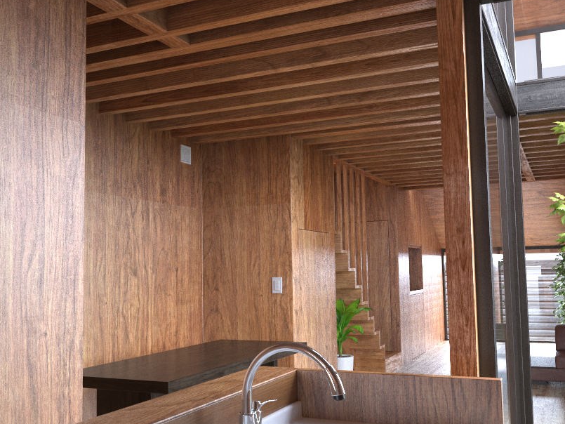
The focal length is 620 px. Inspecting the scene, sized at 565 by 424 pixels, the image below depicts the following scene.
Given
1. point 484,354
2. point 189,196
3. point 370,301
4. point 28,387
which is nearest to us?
point 28,387

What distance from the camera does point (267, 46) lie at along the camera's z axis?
3050mm

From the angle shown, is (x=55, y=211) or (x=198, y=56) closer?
(x=55, y=211)

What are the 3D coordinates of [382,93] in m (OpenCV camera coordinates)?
(0.64, -0.76, 3.95)

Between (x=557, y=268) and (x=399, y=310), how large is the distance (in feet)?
9.84

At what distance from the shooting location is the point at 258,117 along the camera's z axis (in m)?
4.37

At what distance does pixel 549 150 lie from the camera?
18.9ft

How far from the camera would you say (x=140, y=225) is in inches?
178

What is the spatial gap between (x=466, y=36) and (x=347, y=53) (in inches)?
32.1

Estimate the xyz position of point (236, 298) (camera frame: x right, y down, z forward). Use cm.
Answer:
(-37, 71, 509)

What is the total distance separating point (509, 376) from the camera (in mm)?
3508

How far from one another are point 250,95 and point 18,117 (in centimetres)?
219

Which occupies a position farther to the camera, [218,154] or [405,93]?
[218,154]

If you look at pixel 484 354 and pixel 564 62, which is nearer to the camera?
pixel 484 354

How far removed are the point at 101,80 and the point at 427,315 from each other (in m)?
7.09

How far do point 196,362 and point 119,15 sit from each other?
1.89 m

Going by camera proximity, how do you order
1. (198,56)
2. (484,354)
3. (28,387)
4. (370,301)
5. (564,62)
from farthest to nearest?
(370,301) → (564,62) → (198,56) → (484,354) → (28,387)

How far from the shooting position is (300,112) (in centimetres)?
449

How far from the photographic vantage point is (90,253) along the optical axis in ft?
13.3

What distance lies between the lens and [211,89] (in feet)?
12.6

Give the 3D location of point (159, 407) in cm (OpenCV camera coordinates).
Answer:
(-26, 41, 131)

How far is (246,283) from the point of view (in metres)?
5.06

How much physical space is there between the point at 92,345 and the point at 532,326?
8040 millimetres
